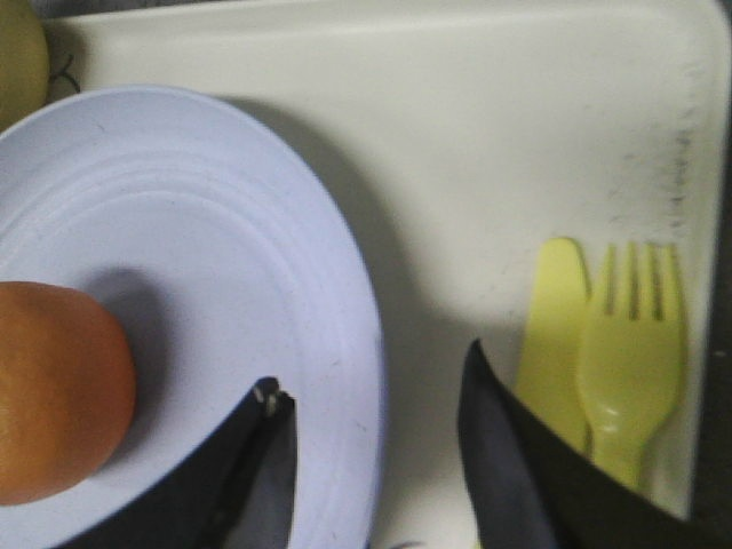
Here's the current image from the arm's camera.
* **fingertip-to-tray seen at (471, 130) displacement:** Right: 3.1 centimetres; up: 4.6 centimetres; forward: 8.7 centimetres
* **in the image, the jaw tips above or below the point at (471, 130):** Below
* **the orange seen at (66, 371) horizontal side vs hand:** Left
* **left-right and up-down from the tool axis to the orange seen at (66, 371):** Left: 9.3 centimetres; down: 2.1 centimetres
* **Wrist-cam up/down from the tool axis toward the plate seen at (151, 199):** Up
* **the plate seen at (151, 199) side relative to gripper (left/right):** Left
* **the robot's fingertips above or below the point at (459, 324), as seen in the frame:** Below
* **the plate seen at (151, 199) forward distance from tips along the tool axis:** 11.9 centimetres
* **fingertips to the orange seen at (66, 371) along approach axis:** 5.2 centimetres
